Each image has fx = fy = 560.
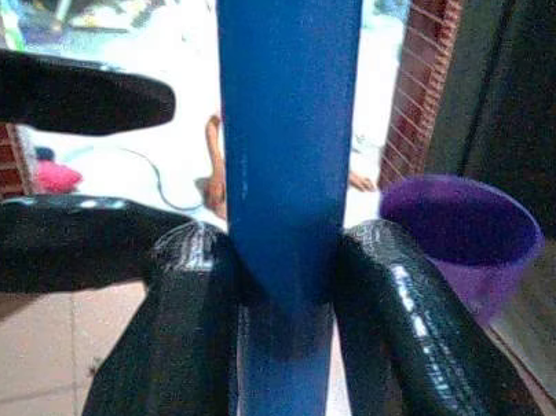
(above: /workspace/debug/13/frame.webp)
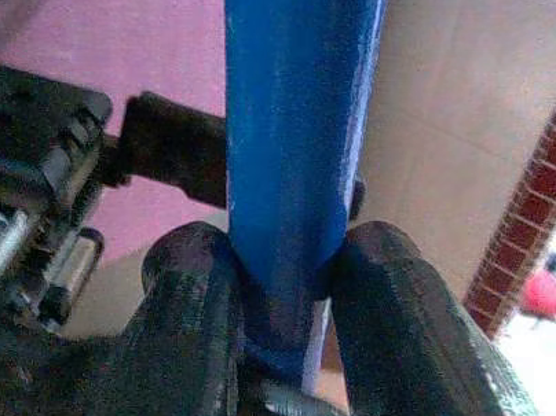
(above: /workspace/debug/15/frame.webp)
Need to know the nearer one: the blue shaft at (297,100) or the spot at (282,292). The blue shaft at (297,100)
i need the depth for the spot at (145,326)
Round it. ~0.07 m
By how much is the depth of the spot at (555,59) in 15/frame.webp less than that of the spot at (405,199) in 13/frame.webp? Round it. 0.27 m
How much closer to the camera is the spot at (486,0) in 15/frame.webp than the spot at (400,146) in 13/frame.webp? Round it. 0.53 m
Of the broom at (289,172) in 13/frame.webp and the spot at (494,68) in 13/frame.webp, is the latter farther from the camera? Yes
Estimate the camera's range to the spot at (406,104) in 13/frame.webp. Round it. ~1.29 m
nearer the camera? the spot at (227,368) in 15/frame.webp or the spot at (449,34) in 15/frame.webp The spot at (227,368) in 15/frame.webp
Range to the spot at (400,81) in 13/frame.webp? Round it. ~1.31 m
